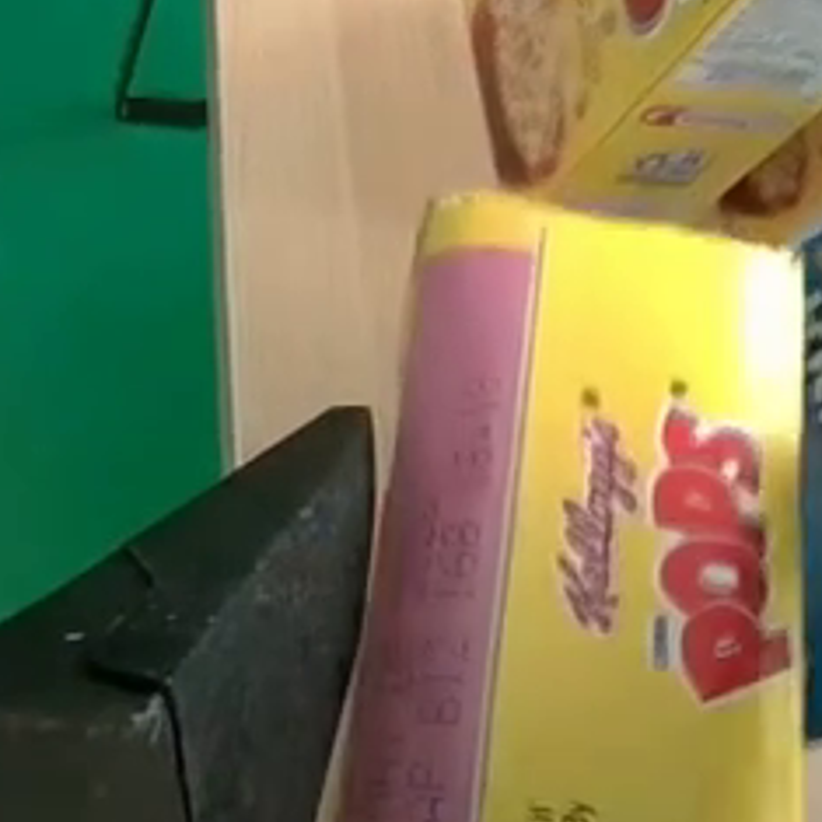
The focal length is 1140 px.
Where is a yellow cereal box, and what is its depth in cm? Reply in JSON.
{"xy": [571, 774], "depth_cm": 8.9}
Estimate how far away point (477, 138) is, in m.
0.274
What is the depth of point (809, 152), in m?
0.267
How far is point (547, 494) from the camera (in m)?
0.098
